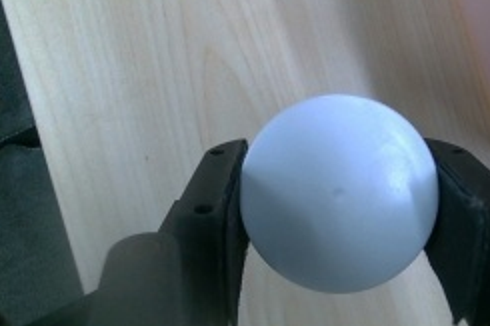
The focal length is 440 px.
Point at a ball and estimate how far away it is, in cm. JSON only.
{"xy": [337, 195], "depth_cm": 8.3}
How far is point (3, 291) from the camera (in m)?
0.239
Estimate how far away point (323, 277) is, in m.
0.085
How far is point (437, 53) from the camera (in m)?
0.156
